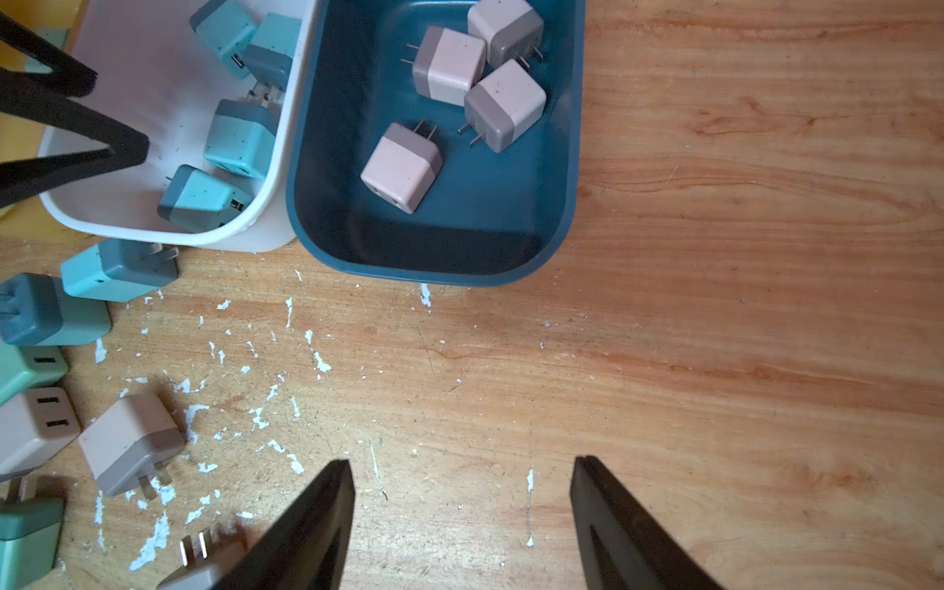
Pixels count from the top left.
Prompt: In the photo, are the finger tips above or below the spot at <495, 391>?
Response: Below

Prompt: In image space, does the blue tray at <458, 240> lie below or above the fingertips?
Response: Above

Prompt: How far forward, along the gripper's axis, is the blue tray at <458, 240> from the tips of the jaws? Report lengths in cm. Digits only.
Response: 17.1

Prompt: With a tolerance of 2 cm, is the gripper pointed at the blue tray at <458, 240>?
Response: Yep

